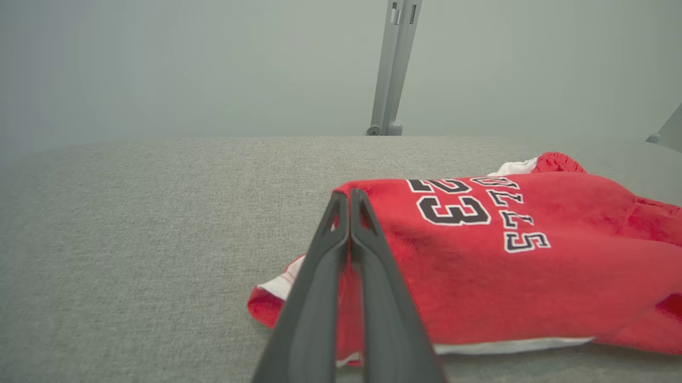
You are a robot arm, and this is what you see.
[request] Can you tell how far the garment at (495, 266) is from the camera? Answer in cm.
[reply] 10.3 cm
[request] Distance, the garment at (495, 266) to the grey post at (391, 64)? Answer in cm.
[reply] 56.2 cm
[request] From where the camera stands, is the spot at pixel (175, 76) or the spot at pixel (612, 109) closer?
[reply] the spot at pixel (175, 76)
